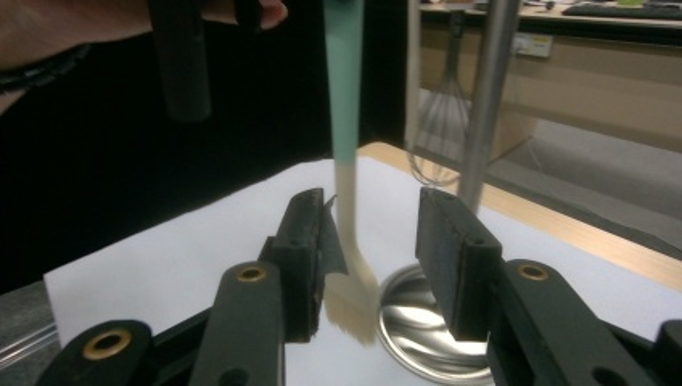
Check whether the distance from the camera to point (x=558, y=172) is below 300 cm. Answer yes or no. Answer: yes
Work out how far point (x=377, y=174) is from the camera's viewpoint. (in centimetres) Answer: 58.3 cm
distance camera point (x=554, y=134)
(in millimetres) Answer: 2094 mm
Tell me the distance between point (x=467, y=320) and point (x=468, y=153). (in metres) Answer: 0.201 m
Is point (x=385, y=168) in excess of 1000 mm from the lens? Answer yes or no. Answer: no
